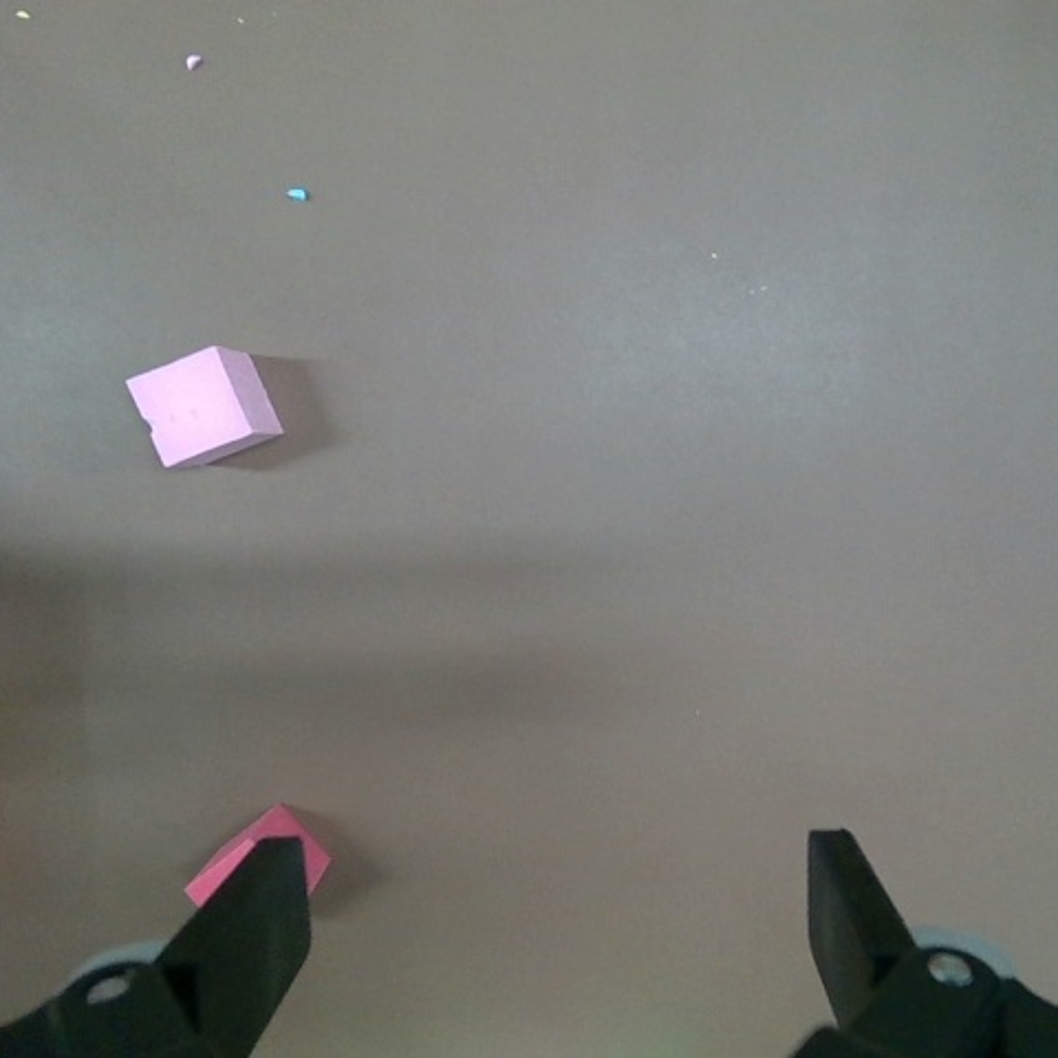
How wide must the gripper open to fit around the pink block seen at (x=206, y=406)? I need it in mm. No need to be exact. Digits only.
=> 75
